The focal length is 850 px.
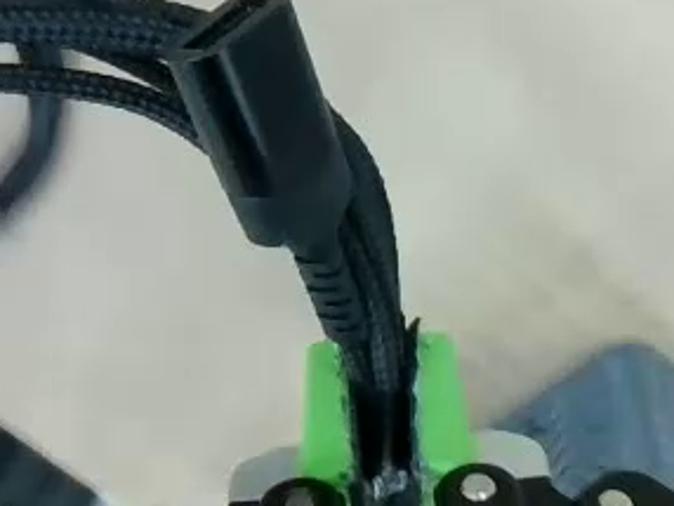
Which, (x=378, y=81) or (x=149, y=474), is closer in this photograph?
(x=378, y=81)

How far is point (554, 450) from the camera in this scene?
35.0 centimetres

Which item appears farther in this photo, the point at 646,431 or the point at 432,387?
the point at 646,431

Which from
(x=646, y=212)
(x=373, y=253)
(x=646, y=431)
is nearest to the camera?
(x=373, y=253)

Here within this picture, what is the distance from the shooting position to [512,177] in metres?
0.33

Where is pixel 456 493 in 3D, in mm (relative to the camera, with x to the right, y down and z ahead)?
(16, 31, 108)

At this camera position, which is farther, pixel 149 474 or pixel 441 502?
pixel 149 474

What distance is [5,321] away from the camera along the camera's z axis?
1.352ft

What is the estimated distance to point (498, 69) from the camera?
0.31 m

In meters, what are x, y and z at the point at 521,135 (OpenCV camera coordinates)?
(0.071, -0.044, 0.321)

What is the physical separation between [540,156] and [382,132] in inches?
2.45

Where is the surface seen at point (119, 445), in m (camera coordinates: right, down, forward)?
(-0.118, 0.107, 0.450)

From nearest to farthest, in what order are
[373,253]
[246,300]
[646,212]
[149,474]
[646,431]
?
1. [373,253]
2. [646,431]
3. [646,212]
4. [246,300]
5. [149,474]

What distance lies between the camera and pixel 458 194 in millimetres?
338

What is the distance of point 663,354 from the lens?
366mm

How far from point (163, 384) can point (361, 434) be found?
29.4 centimetres

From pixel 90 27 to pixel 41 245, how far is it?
0.953ft

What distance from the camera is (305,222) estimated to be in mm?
115

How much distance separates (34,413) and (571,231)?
299mm

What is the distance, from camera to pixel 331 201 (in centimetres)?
11.5

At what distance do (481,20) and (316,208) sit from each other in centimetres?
20.7

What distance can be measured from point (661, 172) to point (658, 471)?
0.12 meters

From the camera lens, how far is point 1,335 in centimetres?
41.8
